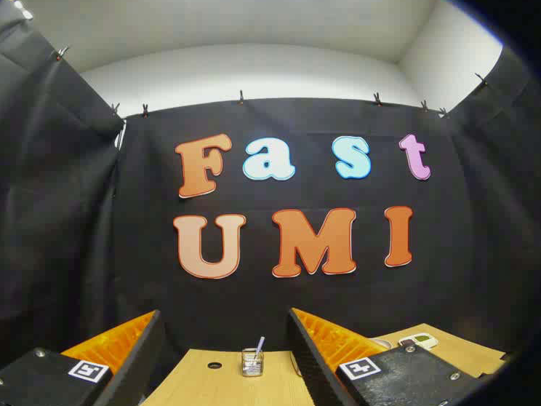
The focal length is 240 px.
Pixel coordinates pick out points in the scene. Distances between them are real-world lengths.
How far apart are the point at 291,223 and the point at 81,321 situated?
39.47 inches

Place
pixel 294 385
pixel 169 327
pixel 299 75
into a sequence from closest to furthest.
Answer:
pixel 294 385 → pixel 169 327 → pixel 299 75

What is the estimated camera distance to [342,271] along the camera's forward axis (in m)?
0.915

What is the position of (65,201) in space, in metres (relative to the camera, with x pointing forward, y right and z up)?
(0.645, -0.754, 0.021)

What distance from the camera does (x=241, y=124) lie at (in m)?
1.114

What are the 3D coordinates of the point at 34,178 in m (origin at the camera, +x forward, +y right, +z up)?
(0.497, -0.771, 0.114)

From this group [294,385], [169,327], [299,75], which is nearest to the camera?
[294,385]

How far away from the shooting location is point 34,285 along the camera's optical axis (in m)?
0.430

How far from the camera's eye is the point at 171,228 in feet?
3.111

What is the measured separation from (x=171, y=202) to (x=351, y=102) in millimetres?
1139

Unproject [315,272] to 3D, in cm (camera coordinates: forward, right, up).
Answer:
(91.0, 18.8, -31.3)

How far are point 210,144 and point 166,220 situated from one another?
45.3 cm

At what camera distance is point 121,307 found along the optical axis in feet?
2.739

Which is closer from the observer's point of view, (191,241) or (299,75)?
(191,241)

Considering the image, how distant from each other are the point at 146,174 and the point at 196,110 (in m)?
0.481

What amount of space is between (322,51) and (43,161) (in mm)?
2226

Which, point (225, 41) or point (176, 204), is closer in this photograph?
point (176, 204)

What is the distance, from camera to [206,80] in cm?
146.7

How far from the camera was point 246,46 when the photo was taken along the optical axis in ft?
5.355

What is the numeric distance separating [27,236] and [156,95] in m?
1.397

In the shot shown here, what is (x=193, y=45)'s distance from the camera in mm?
1587

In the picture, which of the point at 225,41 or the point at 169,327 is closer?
the point at 169,327

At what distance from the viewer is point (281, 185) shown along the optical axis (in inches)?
40.08
